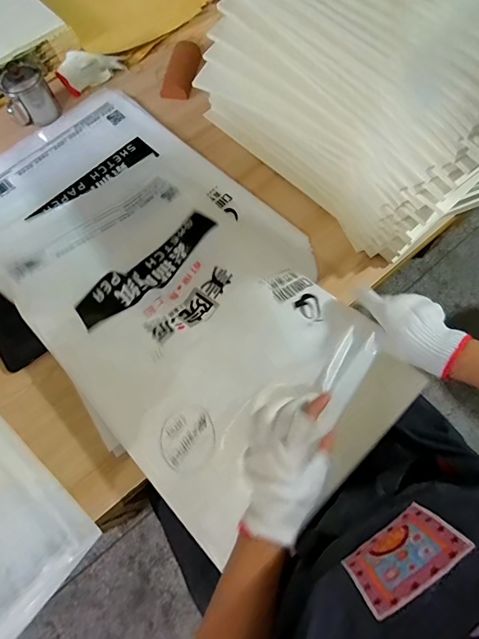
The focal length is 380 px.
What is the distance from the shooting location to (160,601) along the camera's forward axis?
1.258m

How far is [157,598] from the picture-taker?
125.8cm

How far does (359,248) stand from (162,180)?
405mm

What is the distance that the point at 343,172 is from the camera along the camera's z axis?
598 millimetres

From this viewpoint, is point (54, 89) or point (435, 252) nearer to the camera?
point (54, 89)

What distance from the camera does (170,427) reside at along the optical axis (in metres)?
0.528

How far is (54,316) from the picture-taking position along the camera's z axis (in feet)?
2.034

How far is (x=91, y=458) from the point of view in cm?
59.9

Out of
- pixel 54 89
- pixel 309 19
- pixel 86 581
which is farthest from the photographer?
pixel 86 581

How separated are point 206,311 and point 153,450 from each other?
0.198 meters

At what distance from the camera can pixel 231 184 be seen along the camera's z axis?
0.731m

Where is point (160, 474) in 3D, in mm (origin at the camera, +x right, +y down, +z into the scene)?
(-101, 199, 531)

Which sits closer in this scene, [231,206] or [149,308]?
[149,308]

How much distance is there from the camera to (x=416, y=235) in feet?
1.882

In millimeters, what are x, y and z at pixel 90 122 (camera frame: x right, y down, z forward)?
(-326, -434, 822)

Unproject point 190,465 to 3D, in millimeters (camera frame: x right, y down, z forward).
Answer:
(-61, 184, 517)

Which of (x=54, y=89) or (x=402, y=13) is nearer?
(x=402, y=13)

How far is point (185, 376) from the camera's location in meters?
0.529

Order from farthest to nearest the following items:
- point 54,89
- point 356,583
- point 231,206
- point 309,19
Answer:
point 54,89
point 231,206
point 309,19
point 356,583

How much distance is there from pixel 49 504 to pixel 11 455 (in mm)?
83

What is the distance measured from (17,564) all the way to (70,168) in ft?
2.172

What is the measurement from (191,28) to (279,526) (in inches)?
41.18

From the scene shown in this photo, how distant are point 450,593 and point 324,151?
1.862 ft
